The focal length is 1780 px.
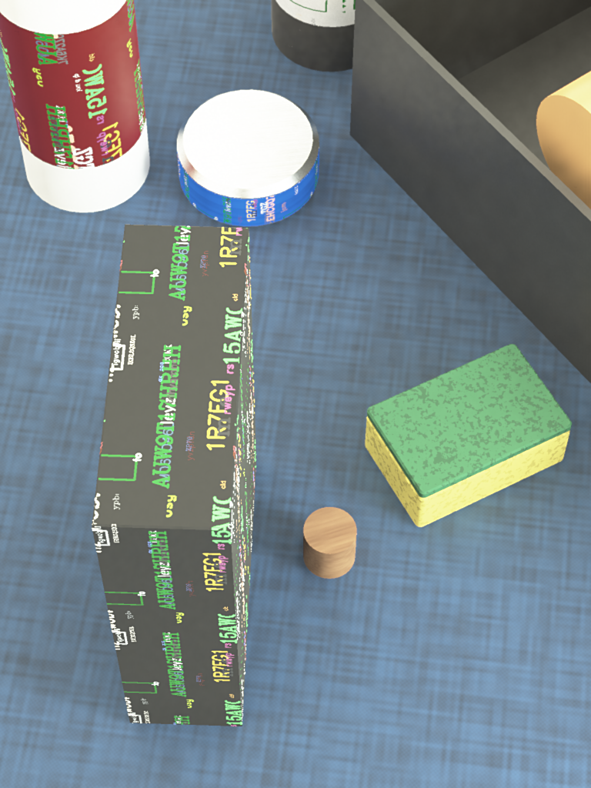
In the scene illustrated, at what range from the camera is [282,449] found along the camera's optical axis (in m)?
0.98

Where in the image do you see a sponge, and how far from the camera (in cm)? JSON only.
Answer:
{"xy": [466, 434], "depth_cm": 94.1}

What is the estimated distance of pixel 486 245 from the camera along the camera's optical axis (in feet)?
3.36

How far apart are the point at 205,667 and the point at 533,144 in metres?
0.43

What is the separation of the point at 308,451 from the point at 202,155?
7.73 inches

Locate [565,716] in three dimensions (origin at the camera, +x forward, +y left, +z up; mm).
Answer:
(894, -136, -162)

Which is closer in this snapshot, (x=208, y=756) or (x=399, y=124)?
(x=208, y=756)

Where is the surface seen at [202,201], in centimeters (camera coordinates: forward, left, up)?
(105.4, 5.5, 11.4)

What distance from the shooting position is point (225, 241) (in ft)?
2.62

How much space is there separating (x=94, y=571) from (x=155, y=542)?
0.22 meters

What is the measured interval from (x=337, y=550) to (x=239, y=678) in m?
0.10

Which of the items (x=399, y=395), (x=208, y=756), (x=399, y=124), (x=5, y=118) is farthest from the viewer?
(x=5, y=118)

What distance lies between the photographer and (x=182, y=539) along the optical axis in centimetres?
72.7

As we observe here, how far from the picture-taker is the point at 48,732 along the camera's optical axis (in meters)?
0.89

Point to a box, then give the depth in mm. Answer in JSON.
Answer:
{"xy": [179, 473], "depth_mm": 733}

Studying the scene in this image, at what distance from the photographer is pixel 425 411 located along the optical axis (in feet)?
3.11

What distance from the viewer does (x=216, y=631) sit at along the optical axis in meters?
0.80

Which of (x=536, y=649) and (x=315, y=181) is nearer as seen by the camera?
(x=536, y=649)

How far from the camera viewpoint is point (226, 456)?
0.74m
